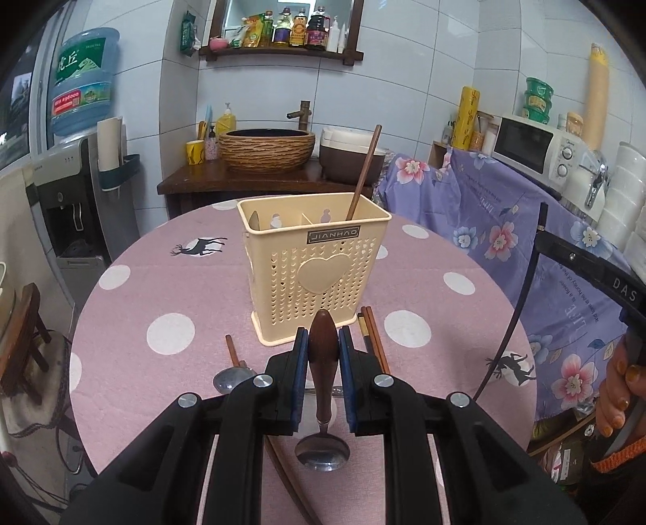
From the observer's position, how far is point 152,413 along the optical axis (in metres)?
0.181

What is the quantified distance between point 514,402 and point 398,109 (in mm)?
1343

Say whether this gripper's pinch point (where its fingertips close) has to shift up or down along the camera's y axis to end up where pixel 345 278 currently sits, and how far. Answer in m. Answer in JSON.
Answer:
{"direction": "up", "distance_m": 0.027}

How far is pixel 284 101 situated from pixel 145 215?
82.7cm

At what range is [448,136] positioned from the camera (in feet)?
3.643

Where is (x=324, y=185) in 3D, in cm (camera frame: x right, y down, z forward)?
(0.4, -29.3, 81.8)

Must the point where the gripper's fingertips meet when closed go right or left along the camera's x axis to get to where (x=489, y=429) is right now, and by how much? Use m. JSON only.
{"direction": "right", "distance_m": 0.048}

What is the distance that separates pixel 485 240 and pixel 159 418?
104.6 centimetres

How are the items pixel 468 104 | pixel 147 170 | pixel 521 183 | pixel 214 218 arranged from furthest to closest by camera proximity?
pixel 468 104
pixel 147 170
pixel 521 183
pixel 214 218

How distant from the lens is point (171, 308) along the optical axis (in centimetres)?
30.2

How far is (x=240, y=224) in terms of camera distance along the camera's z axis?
513 millimetres

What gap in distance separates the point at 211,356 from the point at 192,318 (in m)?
0.070

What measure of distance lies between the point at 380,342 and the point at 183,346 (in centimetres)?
24.7

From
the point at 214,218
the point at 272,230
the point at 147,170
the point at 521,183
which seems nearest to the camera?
the point at 272,230

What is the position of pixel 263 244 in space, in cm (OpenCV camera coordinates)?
(-4.9, -2.1, 19.4)

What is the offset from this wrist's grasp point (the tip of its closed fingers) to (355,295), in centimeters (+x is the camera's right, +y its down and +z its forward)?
(3.9, -0.6, 16.8)

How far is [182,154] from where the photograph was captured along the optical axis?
2.899 ft

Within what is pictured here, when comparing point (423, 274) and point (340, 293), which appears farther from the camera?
point (423, 274)

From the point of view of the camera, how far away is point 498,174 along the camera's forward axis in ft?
2.515

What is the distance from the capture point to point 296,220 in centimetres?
27.1

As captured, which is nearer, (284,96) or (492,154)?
(492,154)

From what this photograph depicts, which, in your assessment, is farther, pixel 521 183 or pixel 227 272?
pixel 521 183

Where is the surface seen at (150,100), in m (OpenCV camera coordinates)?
(-0.617, -0.607, 0.560)

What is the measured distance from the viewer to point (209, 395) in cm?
21.7

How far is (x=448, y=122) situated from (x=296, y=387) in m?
1.552

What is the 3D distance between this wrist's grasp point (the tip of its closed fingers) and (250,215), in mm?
161

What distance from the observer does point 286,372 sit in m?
0.086
